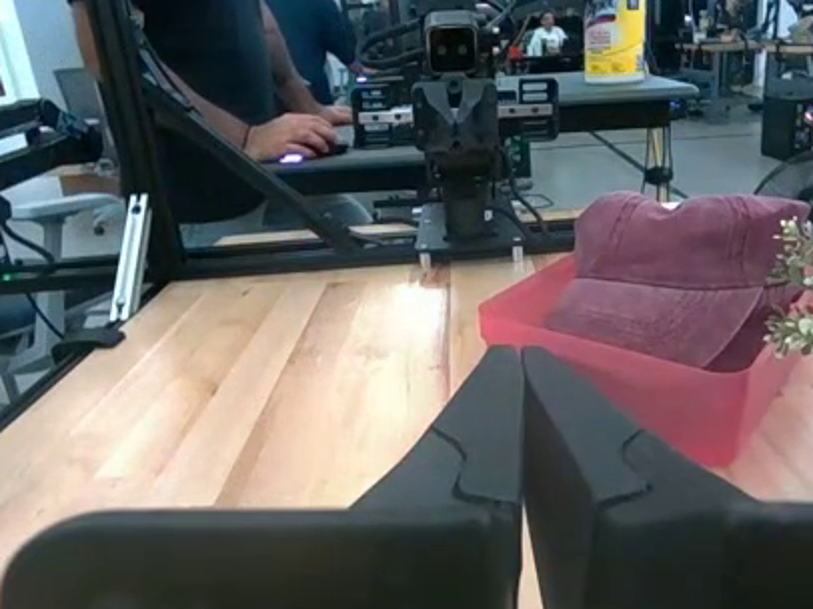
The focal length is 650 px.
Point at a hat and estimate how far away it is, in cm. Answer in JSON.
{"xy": [665, 293], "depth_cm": 43.3}
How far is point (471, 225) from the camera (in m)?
0.764
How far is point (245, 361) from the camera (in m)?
0.559
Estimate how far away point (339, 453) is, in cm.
42.3
